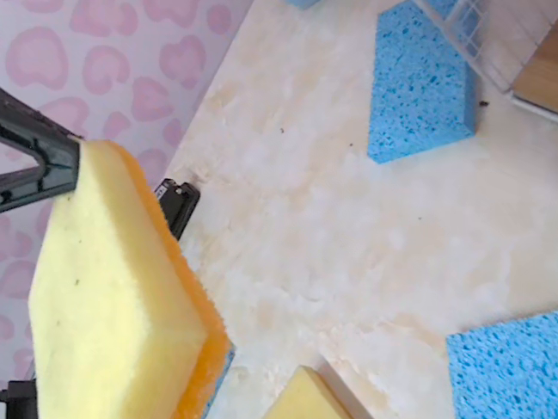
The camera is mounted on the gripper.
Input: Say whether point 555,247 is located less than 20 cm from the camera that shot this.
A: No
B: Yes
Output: A
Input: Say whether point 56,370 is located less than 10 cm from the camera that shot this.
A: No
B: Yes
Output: A
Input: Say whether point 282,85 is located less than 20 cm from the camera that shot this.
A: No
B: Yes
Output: A
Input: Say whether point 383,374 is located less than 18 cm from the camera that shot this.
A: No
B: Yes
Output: A
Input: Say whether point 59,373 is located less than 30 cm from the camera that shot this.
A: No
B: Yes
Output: B
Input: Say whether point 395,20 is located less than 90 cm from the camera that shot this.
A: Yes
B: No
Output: A
